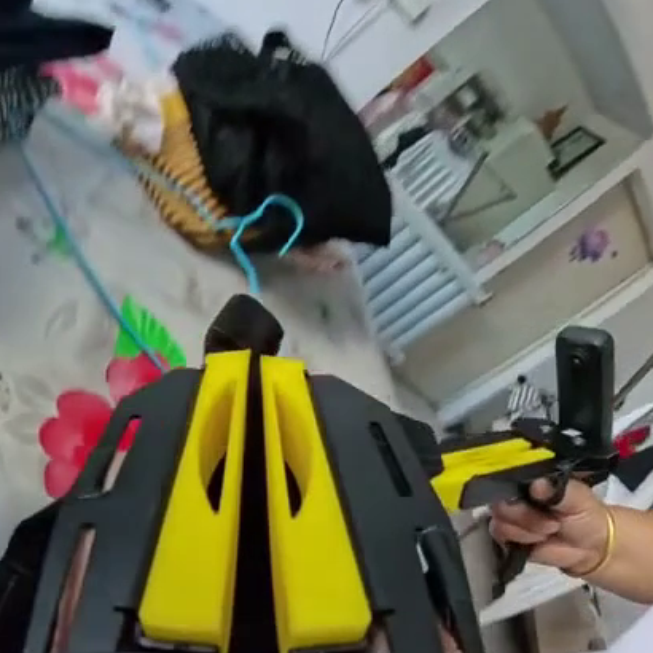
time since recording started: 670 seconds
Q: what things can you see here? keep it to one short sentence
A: there's some black fabric, blue hangers, a floral sheet, a white slatted thing, a mirror and a hand holding another gripper.
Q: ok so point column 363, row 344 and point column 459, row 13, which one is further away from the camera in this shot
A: point column 459, row 13
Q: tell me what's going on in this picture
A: a yellow and black gripper is pointed at clothes and hangers on a flowery surface in a room, while someone's hand holds a similar gripper off to the right.
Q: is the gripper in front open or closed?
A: closed, or very nearly
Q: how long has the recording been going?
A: 670 seconds
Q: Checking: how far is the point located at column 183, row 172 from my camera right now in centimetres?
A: 48.0
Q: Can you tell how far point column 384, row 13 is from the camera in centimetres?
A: 148.3
